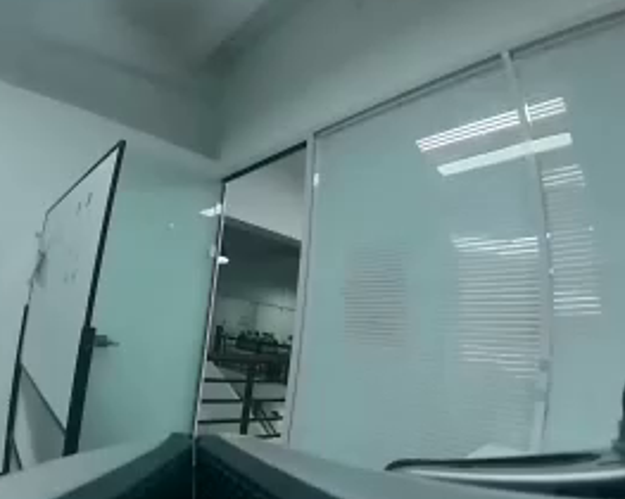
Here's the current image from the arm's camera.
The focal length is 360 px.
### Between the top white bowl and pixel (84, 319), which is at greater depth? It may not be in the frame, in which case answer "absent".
absent

